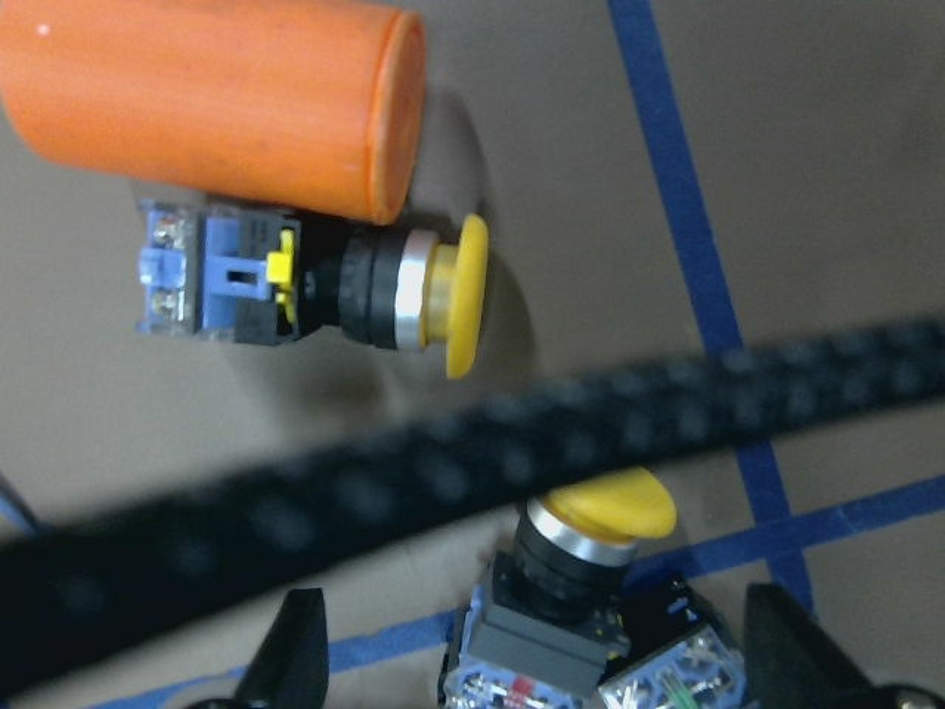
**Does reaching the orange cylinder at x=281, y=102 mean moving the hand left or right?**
Left

